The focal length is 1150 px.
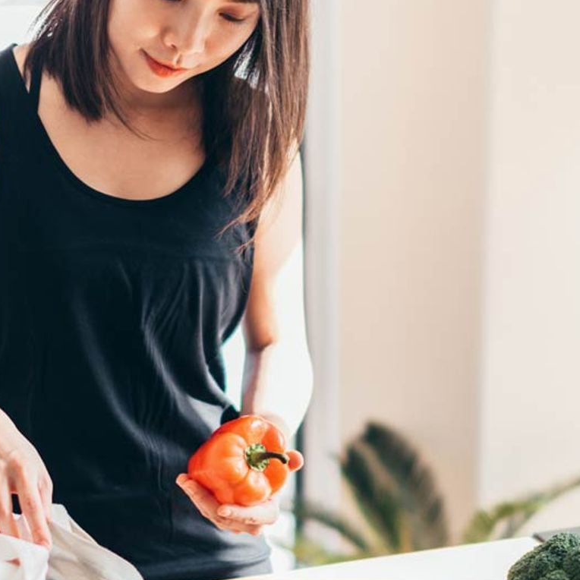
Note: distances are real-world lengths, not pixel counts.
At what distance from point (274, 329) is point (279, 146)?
281 mm

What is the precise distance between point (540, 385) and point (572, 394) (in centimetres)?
9

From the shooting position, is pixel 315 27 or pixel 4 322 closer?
pixel 4 322

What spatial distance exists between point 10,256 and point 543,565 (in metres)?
0.76

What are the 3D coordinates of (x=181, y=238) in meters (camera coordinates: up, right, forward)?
(0.07, -0.14, 1.52)

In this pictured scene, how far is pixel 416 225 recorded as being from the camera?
318 centimetres

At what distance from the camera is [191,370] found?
5.24 feet

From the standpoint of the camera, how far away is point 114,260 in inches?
58.2

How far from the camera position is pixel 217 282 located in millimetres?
1561

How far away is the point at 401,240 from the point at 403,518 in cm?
77

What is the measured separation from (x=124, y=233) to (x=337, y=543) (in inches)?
85.4

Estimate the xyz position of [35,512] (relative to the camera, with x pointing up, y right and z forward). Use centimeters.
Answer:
(-24, -27, 121)

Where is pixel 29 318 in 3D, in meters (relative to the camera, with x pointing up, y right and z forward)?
(-0.04, -0.34, 1.49)

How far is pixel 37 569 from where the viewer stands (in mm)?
1058

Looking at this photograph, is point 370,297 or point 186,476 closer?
point 186,476

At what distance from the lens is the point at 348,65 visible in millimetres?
3106

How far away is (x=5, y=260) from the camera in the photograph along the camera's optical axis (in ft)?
4.81

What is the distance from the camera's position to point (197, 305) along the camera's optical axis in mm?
1548

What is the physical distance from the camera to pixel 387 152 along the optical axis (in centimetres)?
315

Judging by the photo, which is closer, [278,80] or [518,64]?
[278,80]

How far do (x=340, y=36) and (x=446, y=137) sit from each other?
0.39m
